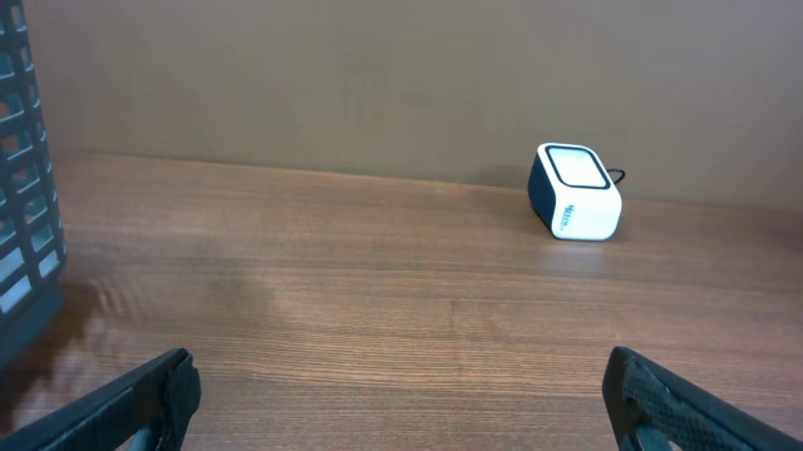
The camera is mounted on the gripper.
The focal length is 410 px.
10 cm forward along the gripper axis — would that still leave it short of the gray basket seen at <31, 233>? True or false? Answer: true
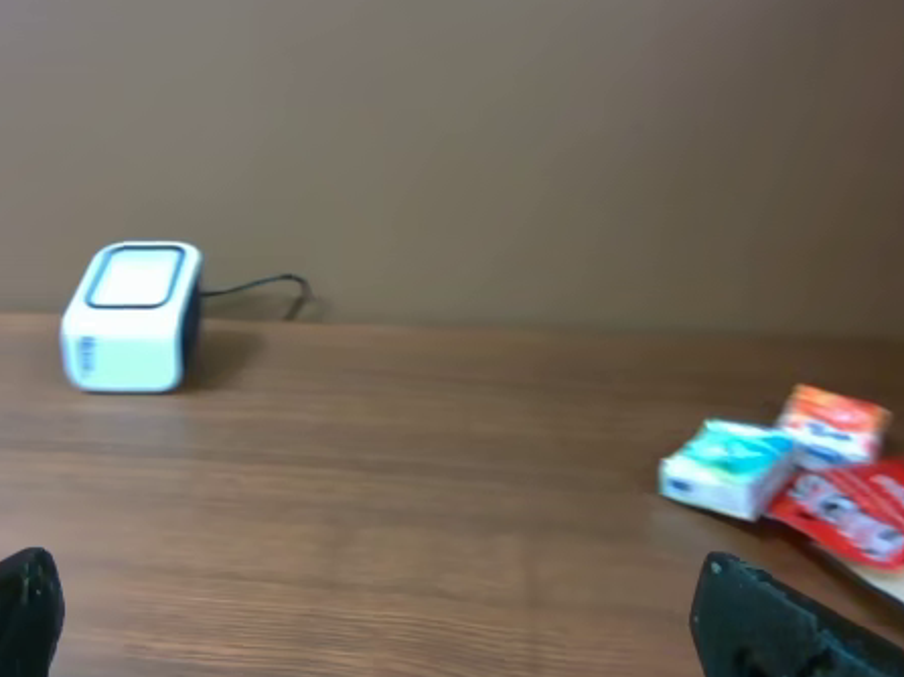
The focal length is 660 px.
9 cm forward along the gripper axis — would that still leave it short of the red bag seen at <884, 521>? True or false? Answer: true
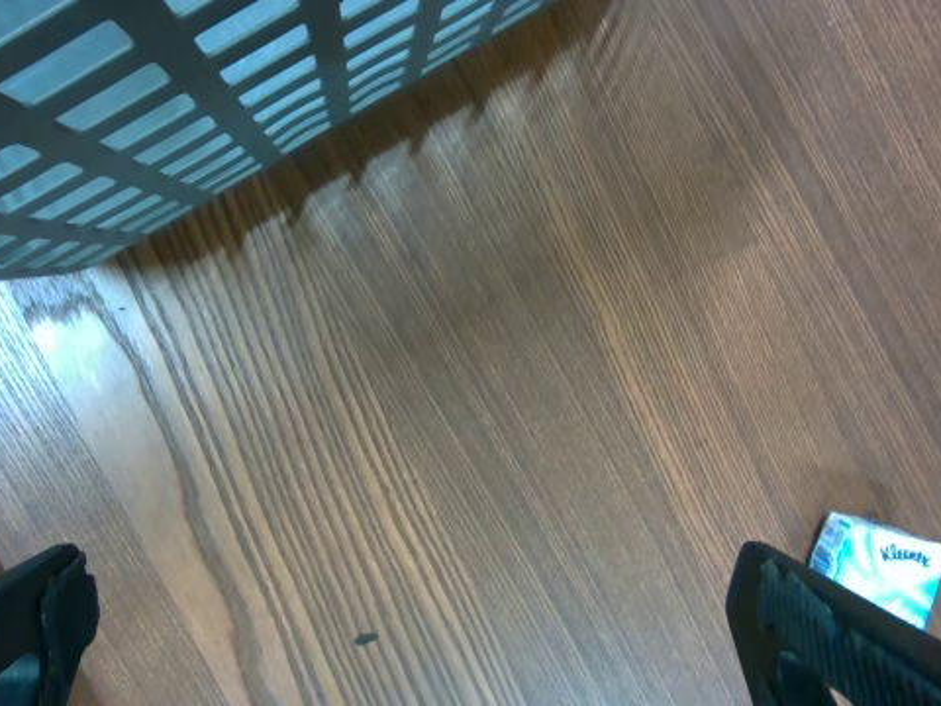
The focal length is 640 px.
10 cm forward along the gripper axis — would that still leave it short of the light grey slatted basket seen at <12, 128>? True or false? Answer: false
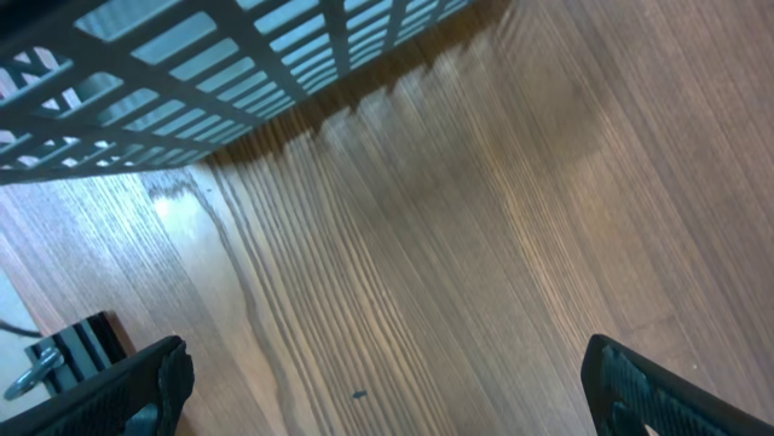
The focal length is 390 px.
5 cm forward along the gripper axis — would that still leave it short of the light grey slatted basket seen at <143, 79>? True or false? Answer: true
